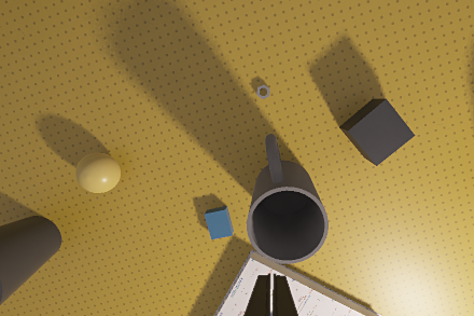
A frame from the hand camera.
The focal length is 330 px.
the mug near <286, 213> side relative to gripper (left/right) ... right
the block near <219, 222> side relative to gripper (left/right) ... left
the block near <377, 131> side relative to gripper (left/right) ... right
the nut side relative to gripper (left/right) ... left
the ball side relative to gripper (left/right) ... left
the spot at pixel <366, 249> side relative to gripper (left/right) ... right
